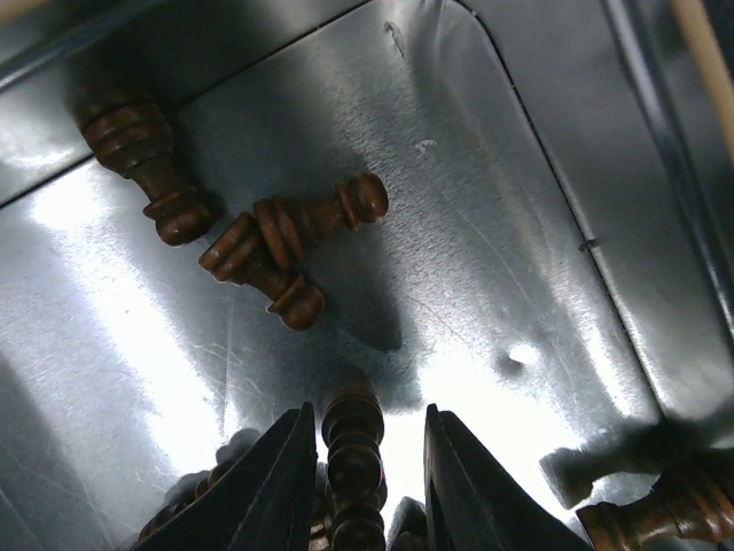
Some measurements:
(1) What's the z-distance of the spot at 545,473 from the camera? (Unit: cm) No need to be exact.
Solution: 12 cm.
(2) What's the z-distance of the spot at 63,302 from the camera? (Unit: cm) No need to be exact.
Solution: 11 cm.
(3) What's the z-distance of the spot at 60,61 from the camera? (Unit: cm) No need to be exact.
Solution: 6 cm.
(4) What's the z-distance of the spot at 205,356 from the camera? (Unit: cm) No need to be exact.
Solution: 11 cm.
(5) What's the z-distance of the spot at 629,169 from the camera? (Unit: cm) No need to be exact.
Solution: 8 cm.
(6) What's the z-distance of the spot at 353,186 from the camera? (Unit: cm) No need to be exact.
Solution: 10 cm.
